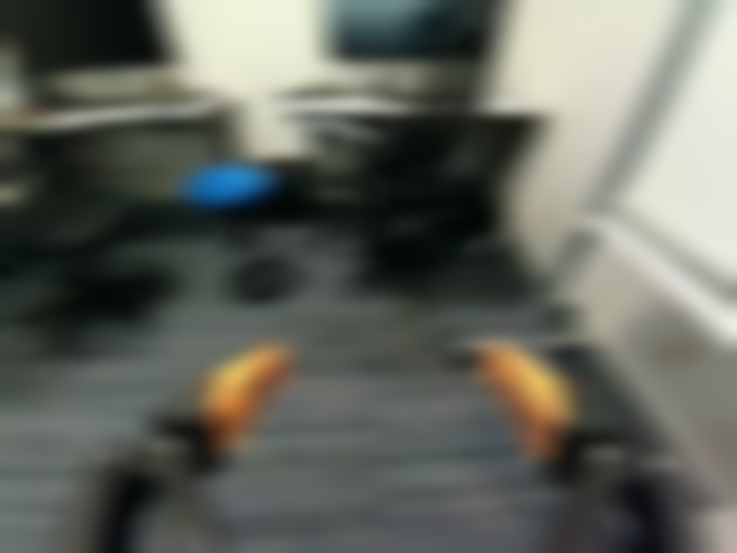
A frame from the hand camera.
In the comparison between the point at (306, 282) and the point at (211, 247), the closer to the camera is the point at (306, 282).
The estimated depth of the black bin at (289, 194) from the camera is 6.0 feet.
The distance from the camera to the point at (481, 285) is 5.0 feet.
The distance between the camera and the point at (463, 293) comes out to 4.8 feet.
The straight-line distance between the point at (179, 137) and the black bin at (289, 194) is 2.6 feet.
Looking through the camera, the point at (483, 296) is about 4.8 feet away.
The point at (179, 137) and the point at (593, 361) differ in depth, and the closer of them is the point at (593, 361).
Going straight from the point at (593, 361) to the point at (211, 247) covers 7.0 feet.
